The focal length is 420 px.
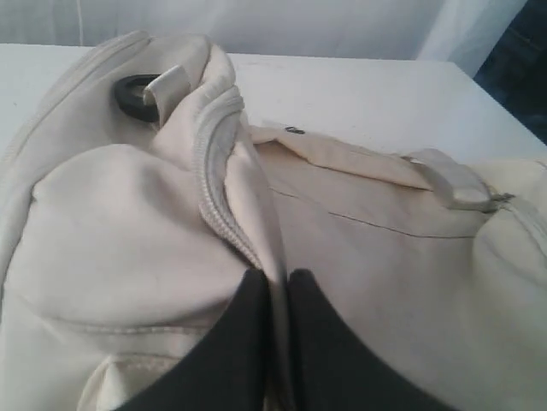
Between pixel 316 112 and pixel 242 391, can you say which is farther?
pixel 316 112

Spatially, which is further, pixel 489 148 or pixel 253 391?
pixel 489 148

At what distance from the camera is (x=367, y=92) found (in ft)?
2.340

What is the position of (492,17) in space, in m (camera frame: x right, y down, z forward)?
(0.466, -0.357, 0.898)

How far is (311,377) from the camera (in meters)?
0.068

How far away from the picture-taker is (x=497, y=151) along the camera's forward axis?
25.81 inches

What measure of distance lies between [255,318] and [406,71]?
83.5 centimetres

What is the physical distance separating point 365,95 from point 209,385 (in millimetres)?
682

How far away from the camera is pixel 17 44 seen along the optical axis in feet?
1.856

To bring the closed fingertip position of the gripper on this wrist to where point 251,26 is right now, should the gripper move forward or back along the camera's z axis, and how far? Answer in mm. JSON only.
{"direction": "forward", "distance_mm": 599}

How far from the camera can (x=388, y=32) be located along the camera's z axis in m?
0.843

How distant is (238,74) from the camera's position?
25.43 inches

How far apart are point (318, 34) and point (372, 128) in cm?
26.3

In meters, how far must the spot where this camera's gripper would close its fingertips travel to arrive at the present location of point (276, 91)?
0.548

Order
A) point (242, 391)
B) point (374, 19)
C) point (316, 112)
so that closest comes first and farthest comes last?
point (242, 391) → point (316, 112) → point (374, 19)

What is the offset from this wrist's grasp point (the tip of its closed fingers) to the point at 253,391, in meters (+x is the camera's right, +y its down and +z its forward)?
(-0.005, 0.000, -0.054)

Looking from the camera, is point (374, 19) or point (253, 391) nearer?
point (253, 391)

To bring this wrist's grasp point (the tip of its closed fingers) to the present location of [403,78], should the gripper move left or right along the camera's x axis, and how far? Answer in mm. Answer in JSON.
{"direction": "right", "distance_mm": 248}

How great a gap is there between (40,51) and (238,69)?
273 millimetres

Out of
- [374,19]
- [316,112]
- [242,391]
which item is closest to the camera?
[242,391]

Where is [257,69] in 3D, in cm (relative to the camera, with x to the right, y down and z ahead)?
(-2.4, -18.8, 68.1)

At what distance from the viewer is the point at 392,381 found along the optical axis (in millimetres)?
67

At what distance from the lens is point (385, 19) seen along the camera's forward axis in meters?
0.819

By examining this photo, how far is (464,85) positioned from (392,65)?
0.501 feet

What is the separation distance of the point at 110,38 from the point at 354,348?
678mm

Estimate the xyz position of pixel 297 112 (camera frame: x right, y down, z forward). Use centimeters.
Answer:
(3.5, -10.6, 60.2)

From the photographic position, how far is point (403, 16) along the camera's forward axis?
32.73 inches
